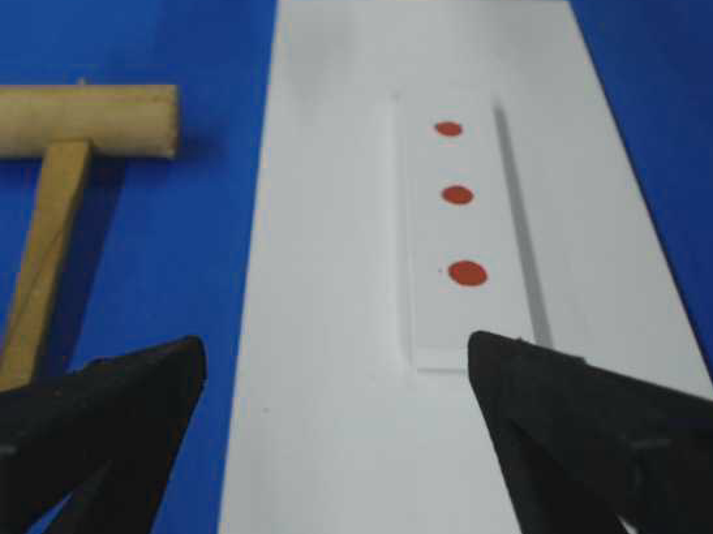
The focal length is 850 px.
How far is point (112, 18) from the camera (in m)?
0.62
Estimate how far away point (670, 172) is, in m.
0.52
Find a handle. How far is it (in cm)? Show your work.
Pixel: (65, 163)
Endpoints: (22, 262), (59, 271)
Size in the image = √((59 − 22)² + (271 − 262)²) = 38 px
Actual size ≈ 2.0 cm
Distance = focal length × actual size ÷ size in the image = 850 × 2.0 ÷ 38 = 44.7 cm
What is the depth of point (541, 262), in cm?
45.6
